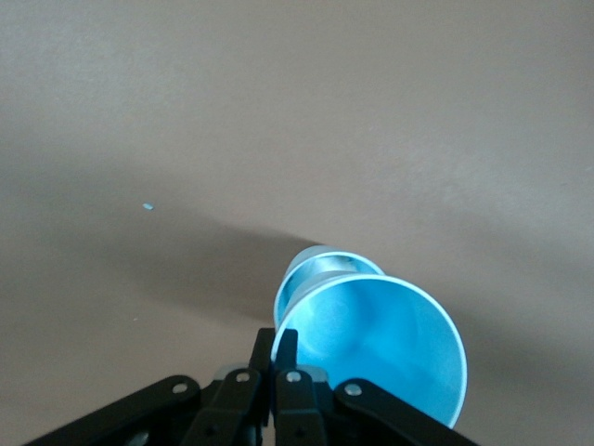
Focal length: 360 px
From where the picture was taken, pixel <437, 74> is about 11 inches away.
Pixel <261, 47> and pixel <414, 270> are 9 inches apart.
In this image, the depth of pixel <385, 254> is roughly 12 inches.
